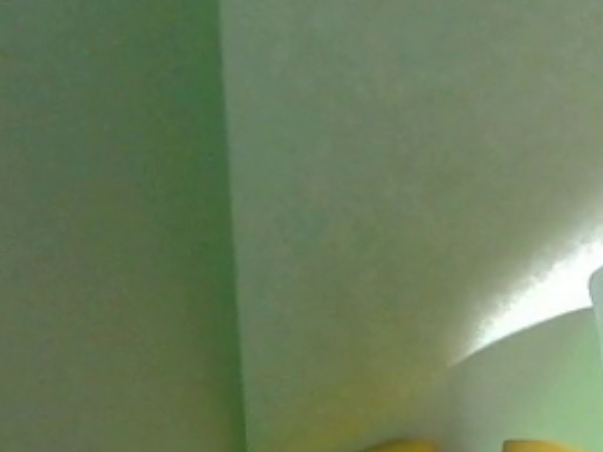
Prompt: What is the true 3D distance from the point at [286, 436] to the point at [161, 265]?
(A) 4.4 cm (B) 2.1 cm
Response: B

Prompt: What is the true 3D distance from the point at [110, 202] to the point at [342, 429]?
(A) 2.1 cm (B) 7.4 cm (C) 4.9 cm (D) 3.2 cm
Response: D

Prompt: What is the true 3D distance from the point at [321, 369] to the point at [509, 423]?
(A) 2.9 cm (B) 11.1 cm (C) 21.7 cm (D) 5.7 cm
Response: A

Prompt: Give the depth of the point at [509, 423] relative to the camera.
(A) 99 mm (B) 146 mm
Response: A

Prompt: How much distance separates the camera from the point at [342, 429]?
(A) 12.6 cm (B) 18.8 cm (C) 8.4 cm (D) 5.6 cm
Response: C

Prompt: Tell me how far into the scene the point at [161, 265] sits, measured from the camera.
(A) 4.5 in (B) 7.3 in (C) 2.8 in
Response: C

